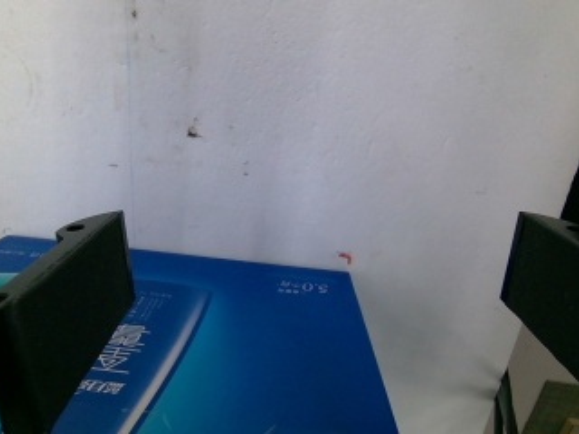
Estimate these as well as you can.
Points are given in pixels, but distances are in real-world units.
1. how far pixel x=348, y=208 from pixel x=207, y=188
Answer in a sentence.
Measured point to point, pixel x=348, y=208 and pixel x=207, y=188 are 9.7 centimetres apart.
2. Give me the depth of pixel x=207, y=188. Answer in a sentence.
The z-distance from the camera to pixel x=207, y=188 is 26.5 centimetres.
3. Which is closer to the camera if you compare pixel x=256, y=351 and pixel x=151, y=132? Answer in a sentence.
Depth-wise, of pixel x=256, y=351 and pixel x=151, y=132, the nearer is pixel x=256, y=351.
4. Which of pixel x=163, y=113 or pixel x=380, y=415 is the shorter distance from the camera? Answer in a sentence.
The nearer to the camera, of pixel x=163, y=113 and pixel x=380, y=415, is pixel x=380, y=415.
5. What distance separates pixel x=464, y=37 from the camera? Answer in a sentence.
Pixel x=464, y=37 sits 23.7 centimetres from the camera.
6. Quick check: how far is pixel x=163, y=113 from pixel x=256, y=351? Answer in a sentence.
Pixel x=163, y=113 and pixel x=256, y=351 sit about 15.7 centimetres from each other.
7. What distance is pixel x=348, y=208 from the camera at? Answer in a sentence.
The depth of pixel x=348, y=208 is 27.2 centimetres.
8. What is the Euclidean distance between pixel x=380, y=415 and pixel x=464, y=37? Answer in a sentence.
Taking depth into account, pixel x=380, y=415 and pixel x=464, y=37 are 21.6 centimetres apart.
